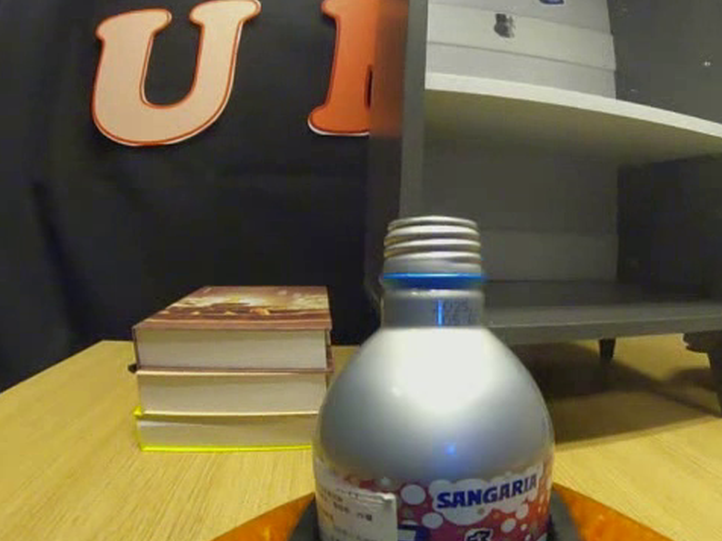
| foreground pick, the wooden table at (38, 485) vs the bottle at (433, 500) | The bottle. |
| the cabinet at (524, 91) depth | 32.8 centimetres. |
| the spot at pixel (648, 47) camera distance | 52.5 centimetres. |
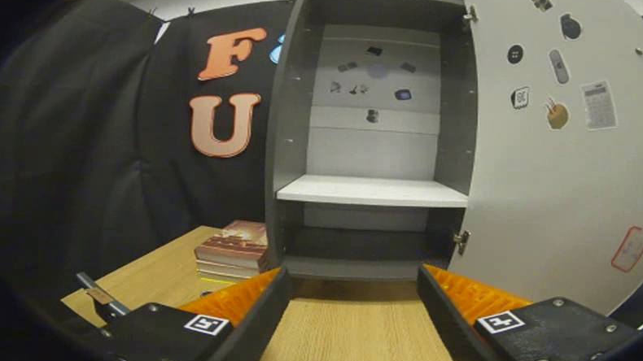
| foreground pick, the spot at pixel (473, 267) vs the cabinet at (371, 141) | The spot at pixel (473, 267). |
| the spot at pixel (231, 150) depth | 93.8 centimetres. |
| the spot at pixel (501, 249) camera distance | 29.2 centimetres. |
